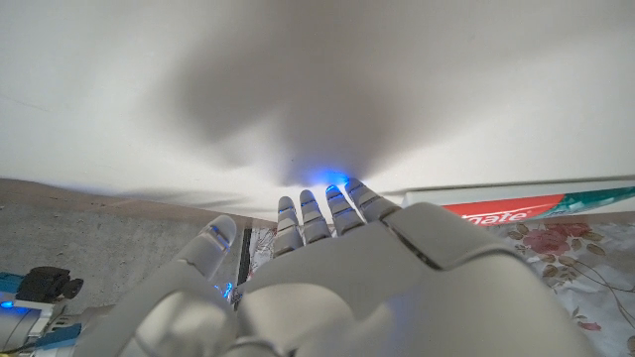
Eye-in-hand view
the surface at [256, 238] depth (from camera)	100.6 centimetres
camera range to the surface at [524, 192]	17.5 centimetres
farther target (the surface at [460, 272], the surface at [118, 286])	the surface at [118, 286]
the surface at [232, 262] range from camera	105.8 centimetres
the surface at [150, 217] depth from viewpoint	73.2 centimetres
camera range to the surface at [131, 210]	68.7 centimetres
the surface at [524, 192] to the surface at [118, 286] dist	91.3 centimetres
